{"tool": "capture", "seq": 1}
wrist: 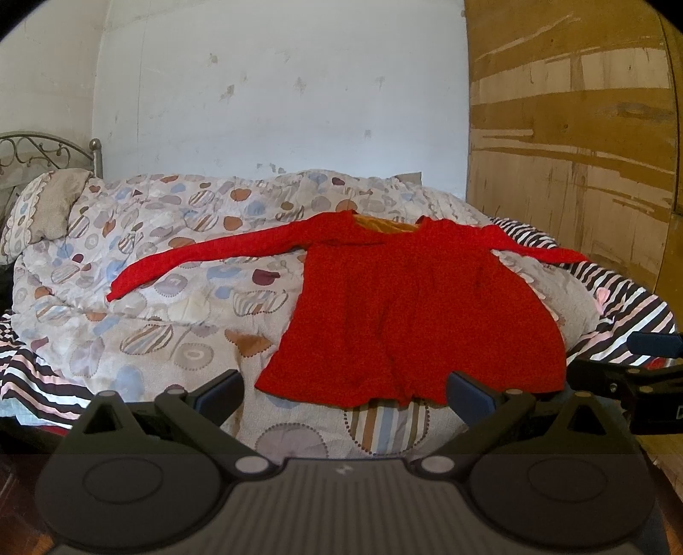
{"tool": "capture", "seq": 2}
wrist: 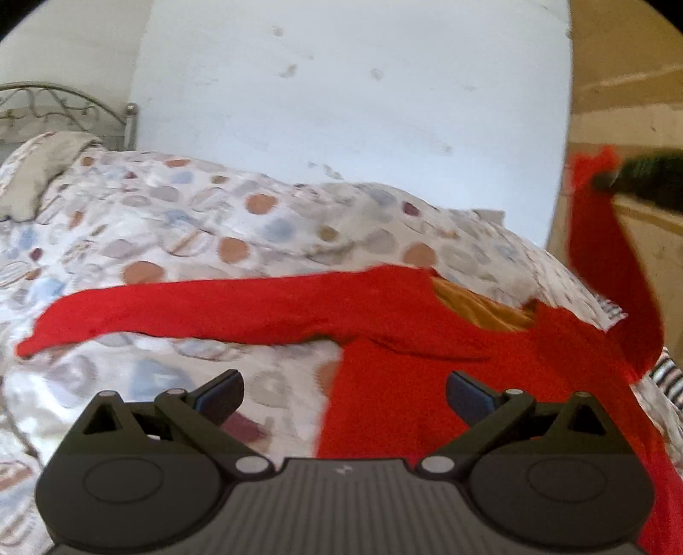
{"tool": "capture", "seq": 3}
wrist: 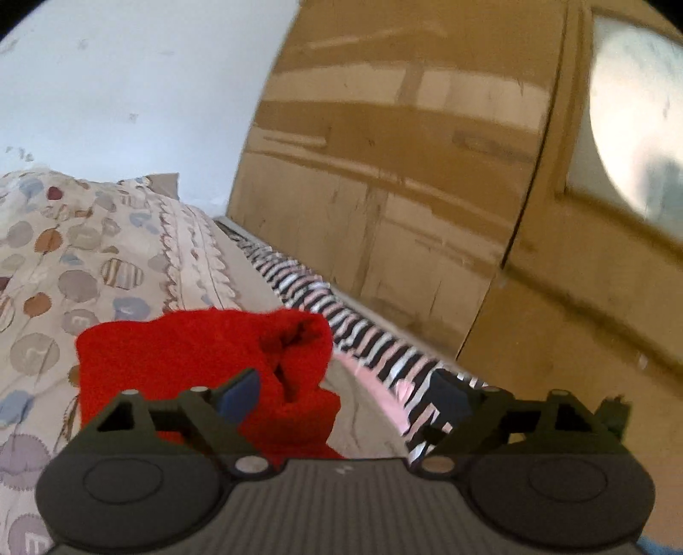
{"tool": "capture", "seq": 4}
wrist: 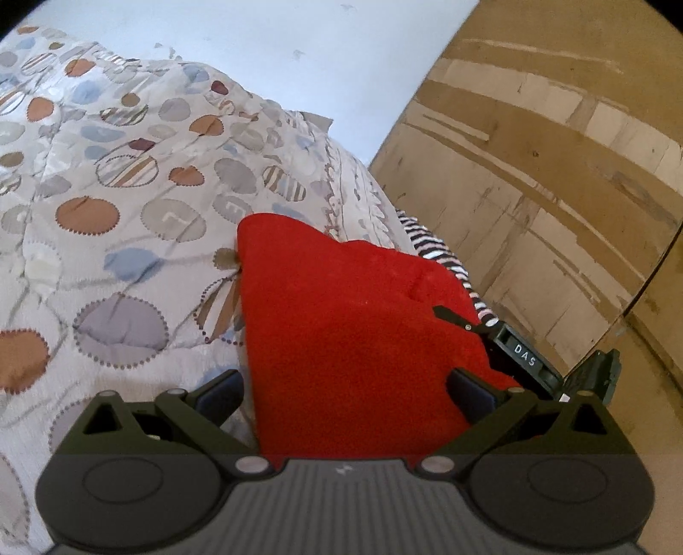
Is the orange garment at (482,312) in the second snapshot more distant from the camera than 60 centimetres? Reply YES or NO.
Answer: NO
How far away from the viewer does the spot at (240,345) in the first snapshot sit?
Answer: About 34.2 centimetres
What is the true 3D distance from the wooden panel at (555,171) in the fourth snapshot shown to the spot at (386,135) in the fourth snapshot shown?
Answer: About 95.3 centimetres
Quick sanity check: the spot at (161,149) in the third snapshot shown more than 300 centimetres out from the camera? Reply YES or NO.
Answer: NO
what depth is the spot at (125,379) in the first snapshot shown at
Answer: About 28.5 centimetres
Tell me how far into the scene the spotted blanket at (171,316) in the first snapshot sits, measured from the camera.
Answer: About 40.1 centimetres
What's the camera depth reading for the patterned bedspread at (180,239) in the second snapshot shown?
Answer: About 42.2 centimetres
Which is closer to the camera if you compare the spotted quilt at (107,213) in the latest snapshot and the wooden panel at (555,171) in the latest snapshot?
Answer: The spotted quilt
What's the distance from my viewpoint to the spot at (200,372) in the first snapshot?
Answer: About 29.9 centimetres
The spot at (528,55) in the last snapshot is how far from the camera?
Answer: About 77.5 centimetres
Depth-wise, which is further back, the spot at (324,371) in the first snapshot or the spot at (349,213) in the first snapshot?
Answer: The spot at (349,213) in the first snapshot
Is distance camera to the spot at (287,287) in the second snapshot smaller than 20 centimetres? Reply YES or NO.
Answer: NO
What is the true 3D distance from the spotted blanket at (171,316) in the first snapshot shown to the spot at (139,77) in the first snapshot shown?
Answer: About 184.9 centimetres
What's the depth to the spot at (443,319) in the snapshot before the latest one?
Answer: About 76.3 centimetres
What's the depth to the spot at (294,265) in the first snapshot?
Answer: About 52.4 centimetres
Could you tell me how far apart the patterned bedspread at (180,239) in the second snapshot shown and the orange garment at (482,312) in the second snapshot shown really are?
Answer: About 43.5 centimetres
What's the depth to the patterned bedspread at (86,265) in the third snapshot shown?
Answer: About 37.7 centimetres
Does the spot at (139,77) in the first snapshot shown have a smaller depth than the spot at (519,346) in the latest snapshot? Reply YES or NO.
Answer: NO
